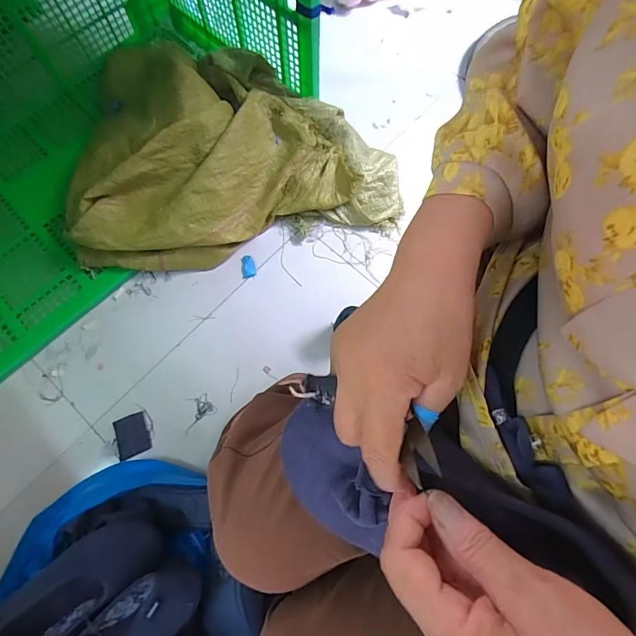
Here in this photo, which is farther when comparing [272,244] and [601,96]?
[272,244]

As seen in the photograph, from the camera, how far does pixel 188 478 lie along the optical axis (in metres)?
0.689

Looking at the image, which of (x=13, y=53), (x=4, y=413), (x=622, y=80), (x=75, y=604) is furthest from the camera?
(x=13, y=53)

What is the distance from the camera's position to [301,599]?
1.019 feet

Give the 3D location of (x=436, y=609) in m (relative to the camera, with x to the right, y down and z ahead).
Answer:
(0.052, 0.128, 0.175)

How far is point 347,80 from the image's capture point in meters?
1.018

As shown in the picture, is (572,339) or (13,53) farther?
(13,53)

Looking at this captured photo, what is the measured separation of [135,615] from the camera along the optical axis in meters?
0.566

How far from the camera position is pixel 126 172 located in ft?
2.546

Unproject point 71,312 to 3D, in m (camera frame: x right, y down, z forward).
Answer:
(-0.531, -0.013, 0.854)

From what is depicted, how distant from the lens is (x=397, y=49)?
1.108 m

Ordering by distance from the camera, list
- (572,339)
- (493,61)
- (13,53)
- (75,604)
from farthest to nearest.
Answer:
(13,53) → (75,604) → (493,61) → (572,339)

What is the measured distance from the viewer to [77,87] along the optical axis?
40.34 inches

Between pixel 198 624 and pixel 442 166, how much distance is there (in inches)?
27.66

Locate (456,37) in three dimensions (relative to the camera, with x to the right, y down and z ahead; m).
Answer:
(0.390, -0.789, 1.118)

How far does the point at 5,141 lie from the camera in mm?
976

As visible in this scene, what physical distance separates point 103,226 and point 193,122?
10.66 inches

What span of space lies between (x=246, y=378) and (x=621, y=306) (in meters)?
0.703

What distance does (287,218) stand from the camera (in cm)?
91.8

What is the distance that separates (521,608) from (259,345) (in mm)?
707

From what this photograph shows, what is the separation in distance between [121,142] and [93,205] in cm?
16.4

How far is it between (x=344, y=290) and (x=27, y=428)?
27.38 inches

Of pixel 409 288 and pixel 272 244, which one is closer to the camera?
pixel 409 288
